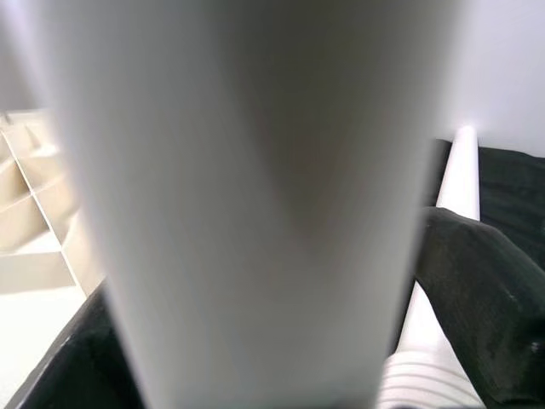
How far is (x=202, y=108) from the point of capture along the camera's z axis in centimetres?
6.1

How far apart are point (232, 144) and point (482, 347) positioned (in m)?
0.059

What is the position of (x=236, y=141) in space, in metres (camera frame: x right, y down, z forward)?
(-0.006, -0.010, 0.061)

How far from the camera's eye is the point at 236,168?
0.062 metres

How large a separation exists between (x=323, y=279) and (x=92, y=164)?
0.188ft

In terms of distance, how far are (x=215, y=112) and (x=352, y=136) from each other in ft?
0.081

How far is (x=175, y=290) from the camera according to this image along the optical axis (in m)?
0.067

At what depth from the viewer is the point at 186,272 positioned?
0.067 m

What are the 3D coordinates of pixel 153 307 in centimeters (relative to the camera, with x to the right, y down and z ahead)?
(-2.3, 2.1, 6.7)

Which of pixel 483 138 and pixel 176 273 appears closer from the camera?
pixel 176 273

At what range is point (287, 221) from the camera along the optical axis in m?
0.065

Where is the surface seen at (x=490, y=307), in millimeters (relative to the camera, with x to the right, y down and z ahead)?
(39, 19, 62)

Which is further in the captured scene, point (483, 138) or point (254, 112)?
point (483, 138)

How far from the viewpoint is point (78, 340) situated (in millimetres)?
59

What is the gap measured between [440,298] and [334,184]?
0.037 m

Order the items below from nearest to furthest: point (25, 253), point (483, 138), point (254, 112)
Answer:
point (254, 112)
point (25, 253)
point (483, 138)

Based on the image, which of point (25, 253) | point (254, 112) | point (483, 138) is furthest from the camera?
point (483, 138)

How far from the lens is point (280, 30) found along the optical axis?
5.6 cm

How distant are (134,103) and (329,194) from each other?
40 mm

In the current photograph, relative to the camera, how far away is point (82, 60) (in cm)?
6.1

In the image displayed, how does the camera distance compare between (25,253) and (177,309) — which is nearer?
(177,309)

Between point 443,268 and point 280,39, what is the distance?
57 mm

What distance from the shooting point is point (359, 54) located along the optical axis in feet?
0.201
